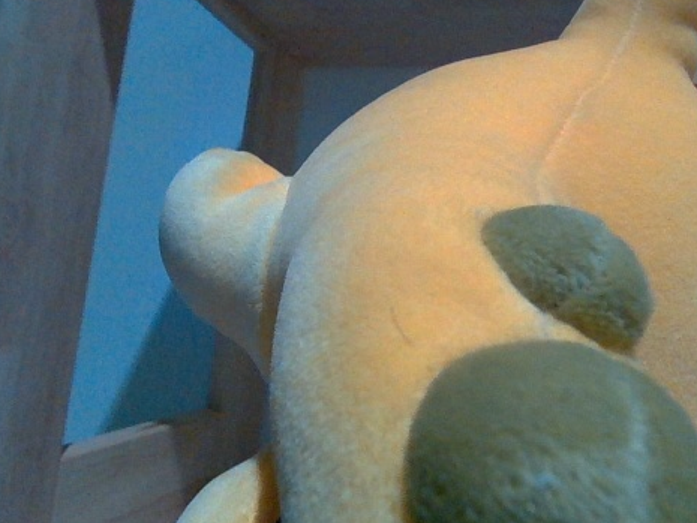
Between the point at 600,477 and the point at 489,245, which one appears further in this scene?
the point at 489,245

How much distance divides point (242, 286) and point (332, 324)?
0.056m

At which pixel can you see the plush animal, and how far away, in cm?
(499, 330), 6.4 cm

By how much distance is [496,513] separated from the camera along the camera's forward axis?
51mm

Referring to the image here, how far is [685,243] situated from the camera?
103 mm

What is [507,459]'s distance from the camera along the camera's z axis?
52mm

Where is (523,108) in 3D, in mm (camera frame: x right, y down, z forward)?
(34, -30, 113)

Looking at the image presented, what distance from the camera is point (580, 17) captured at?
0.504ft

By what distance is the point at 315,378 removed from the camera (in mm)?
70

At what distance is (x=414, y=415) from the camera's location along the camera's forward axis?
0.200 ft

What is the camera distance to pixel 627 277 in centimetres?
6.7

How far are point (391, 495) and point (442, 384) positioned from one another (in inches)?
0.47

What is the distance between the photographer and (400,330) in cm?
6.6

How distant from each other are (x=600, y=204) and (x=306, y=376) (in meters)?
0.062

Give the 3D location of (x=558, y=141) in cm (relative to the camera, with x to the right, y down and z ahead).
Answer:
(3.9, -2.2, 10.7)

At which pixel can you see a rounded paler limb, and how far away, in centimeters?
(215, 225), 13.9 centimeters

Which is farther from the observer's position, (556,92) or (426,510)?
(556,92)

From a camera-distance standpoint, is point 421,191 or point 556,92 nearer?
point 421,191
